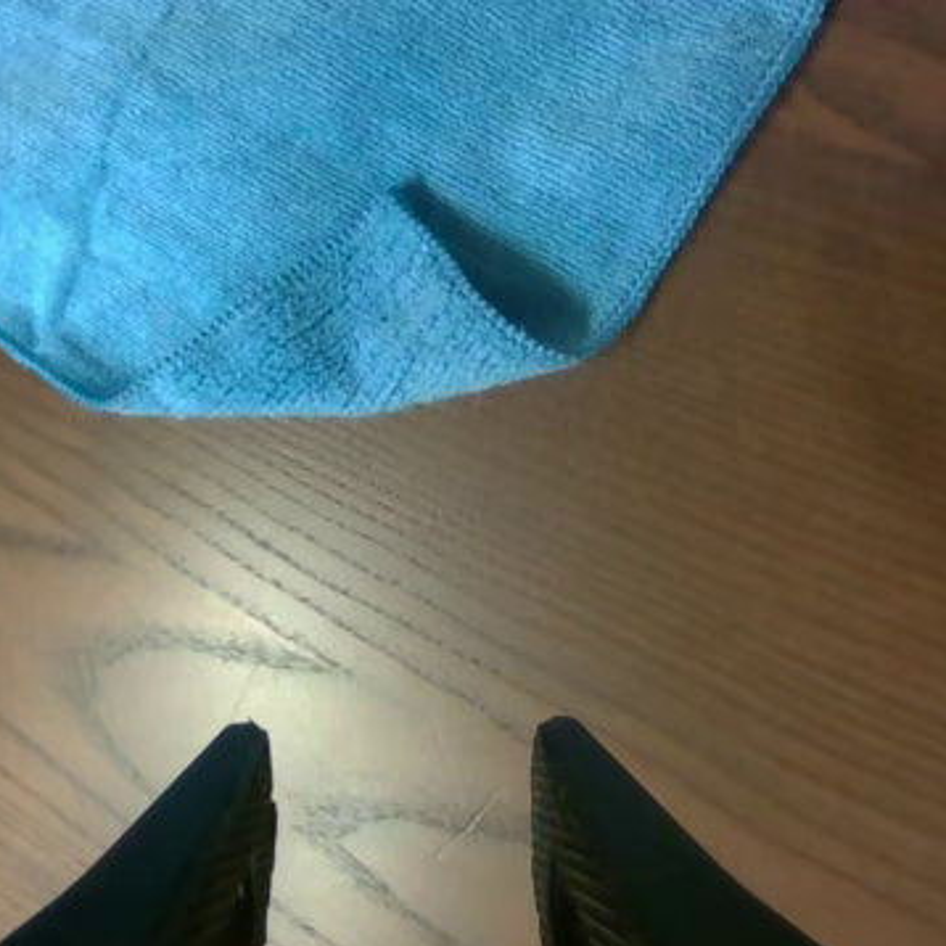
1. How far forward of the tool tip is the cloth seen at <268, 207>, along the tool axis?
7.1 in
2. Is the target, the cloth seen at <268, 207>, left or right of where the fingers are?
left
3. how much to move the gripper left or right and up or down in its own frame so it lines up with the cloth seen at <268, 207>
1.4 in to the left; 1.5 in up
